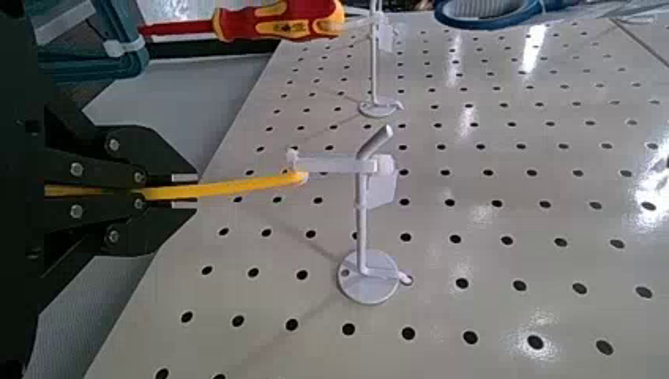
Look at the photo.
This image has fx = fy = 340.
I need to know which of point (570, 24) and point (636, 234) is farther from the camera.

point (570, 24)

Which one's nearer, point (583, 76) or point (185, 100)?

point (583, 76)

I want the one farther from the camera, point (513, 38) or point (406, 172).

point (513, 38)

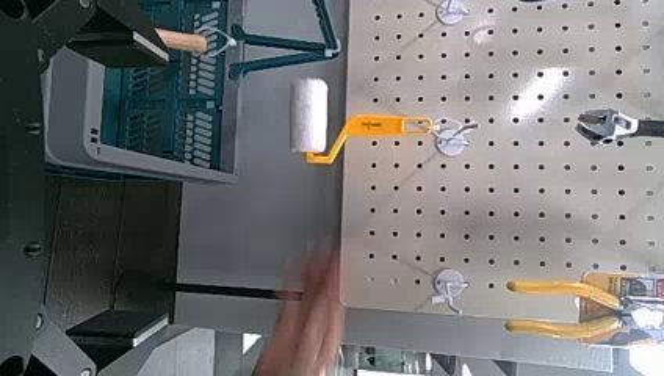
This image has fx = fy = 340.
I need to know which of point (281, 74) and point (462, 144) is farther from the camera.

point (281, 74)

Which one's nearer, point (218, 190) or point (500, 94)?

point (500, 94)

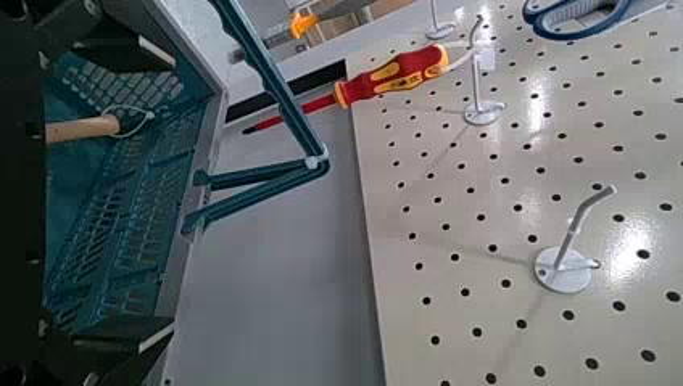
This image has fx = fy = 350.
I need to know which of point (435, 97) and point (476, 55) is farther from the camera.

point (435, 97)

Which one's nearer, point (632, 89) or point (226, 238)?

point (632, 89)

